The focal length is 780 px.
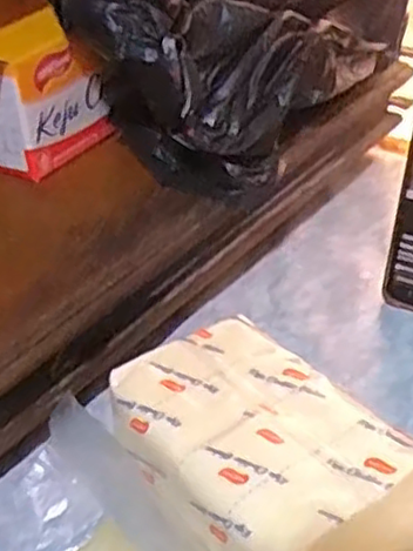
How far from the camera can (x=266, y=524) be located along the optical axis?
12.09 inches

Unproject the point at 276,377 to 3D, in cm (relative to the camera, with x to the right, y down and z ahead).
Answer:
(3.3, 4.9, 37.5)

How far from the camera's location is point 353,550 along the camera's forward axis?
0.316 meters

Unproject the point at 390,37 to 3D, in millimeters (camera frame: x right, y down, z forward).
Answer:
(140, -182, 620)

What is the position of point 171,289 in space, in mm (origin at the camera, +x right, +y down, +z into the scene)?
(-22, 9, 500)

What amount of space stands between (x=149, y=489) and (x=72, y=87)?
291 millimetres

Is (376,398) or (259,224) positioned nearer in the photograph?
(376,398)

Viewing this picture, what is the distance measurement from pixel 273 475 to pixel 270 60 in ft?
0.920

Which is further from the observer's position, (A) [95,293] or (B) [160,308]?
(B) [160,308]

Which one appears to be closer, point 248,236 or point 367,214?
point 248,236

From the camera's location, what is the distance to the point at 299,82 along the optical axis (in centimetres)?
51.9

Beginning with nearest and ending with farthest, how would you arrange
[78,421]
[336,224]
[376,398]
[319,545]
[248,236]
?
[319,545] < [78,421] < [376,398] < [248,236] < [336,224]

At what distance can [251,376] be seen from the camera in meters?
0.376

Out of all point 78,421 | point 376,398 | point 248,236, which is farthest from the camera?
point 248,236

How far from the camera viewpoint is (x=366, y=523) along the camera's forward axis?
0.315 metres

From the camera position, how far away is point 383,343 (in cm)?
50.9

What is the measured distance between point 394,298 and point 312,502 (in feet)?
0.798

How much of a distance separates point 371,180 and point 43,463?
0.375 meters

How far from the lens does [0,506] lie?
0.405 metres

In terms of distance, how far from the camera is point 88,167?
57.4cm

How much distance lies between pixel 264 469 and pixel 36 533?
0.440 feet

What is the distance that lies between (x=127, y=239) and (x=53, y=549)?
18.0cm

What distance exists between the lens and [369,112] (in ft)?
2.068
